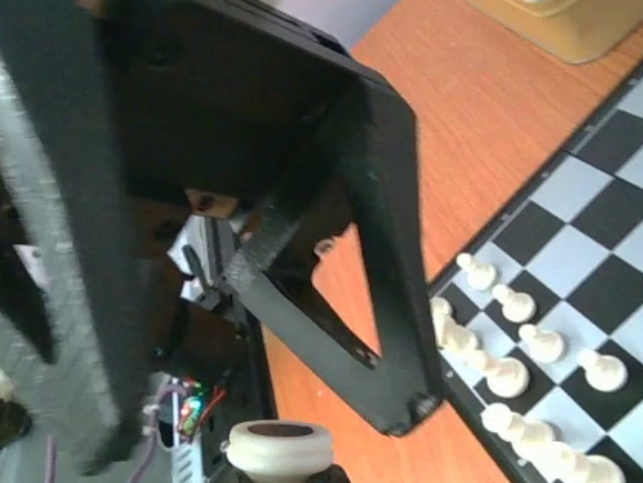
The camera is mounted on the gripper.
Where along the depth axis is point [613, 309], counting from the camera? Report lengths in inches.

~11.2 in.

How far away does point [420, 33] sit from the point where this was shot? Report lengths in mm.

~549 mm.

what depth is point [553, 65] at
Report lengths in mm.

~415 mm.

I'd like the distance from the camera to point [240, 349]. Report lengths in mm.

~482 mm.

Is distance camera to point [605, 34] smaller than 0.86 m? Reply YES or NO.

YES.

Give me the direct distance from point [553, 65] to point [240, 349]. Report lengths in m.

~0.305 m.

